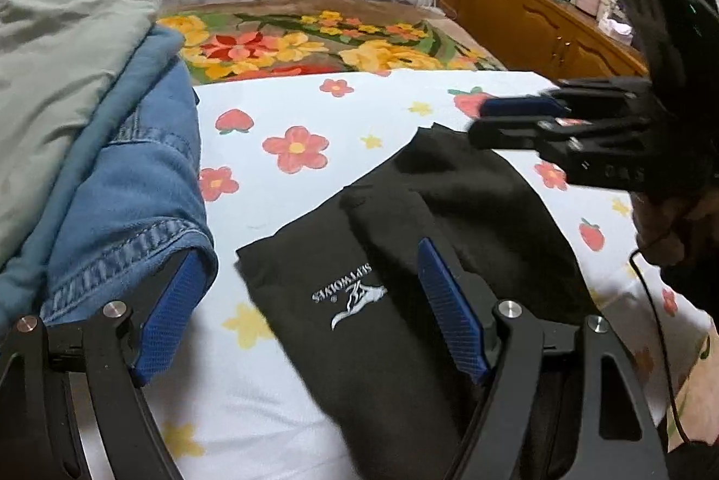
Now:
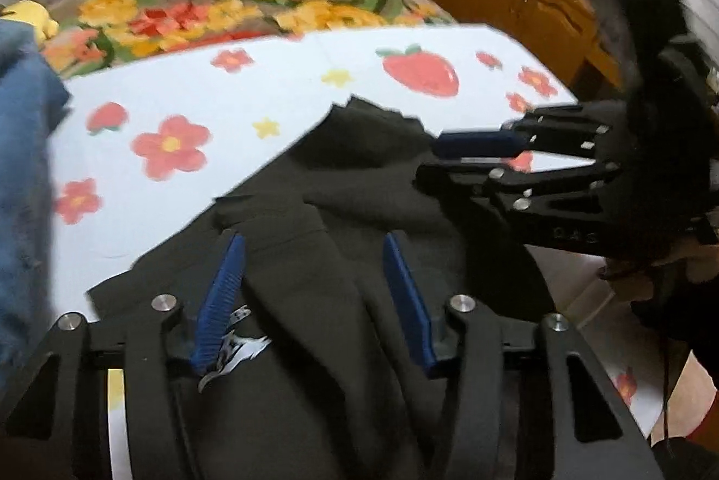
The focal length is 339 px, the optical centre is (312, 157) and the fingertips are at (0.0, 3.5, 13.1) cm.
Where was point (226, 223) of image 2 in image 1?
[354, 204]
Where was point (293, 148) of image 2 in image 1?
[396, 157]
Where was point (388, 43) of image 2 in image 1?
[457, 84]
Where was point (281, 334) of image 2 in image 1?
[397, 285]
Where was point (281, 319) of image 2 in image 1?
[402, 272]
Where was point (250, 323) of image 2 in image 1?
[372, 276]
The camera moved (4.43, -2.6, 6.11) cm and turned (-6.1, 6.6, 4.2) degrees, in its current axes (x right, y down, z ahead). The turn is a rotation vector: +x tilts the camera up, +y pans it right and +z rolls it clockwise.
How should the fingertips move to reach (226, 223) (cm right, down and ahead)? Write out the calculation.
Match in image 1: (354, 204)
Lens distortion: small
Without the rotation = (354, 204) rotated by (6.1, -6.6, -4.2) degrees = (317, 166)
Shift in x = 317 - 226 = 91 px
Pixels from centre = 317 - 312 = 5 px
Depth = (focal length * move right - pixels from centre * move ahead) / shift = (339 * 4.43 - 5 * 6.11) / 91 = (1501.77 - 30.55) / 91 = 1471.22 / 91 = 16.2 cm
Right of the camera: about -4.3 cm
Down from the camera: about 3.3 cm
From the fingertips = (right, down, depth) - fingertips = (-4.3, 3.3, 16.2) - (0.0, 3.5, 13.1) = (-4.3, -0.2, 3.1) cm
Between the fingers? no
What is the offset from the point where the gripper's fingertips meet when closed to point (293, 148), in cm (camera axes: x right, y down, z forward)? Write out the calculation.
Match in image 1: (396, 157)
Lens distortion: small
Without the rotation = (396, 157) rotated by (6.1, -6.6, -4.2) degrees = (354, 116)
Shift in x = 354 - 293 = 61 px
Pixels from centre = 354 - 312 = 42 px
Depth = (focal length * move right - pixels from centre * move ahead) / shift = (339 * 4.43 - 42 * 6.11) / 61 = (1501.77 - 256.62) / 61 = 1245.15 / 61 = 20.4 cm
Right of the camera = (x - centre x) * depth / focal length = (293 - 312) * 20.4 / 339 = -1.1 cm
Down from the camera = (y - centre y) * depth / focal length = (148 - 157) * 20.4 / 339 = -0.5 cm
From the fingertips = (right, down, depth) - fingertips = (-1.1, -0.5, 20.4) - (0.0, 3.5, 13.1) = (-1.1, -4.0, 7.3) cm
Between the fingers? no
